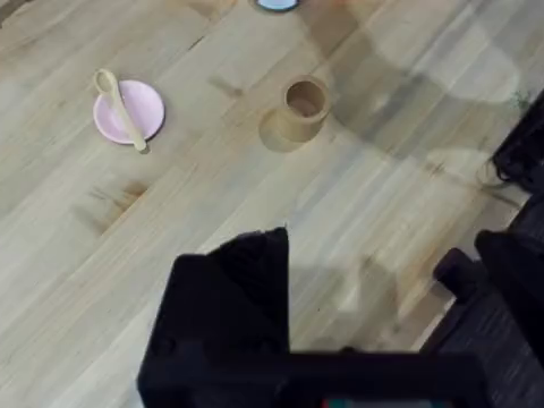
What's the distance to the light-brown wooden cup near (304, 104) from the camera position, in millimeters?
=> Estimated at 497mm.
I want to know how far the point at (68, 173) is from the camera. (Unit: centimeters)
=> Around 48.2cm.
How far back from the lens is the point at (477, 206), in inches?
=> 20.0in from the camera.
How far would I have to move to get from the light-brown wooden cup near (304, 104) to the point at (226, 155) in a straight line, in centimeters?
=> Roughly 11.2cm.
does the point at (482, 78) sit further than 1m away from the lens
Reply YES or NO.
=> NO
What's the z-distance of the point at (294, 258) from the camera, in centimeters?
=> Somewhere near 47.8cm.
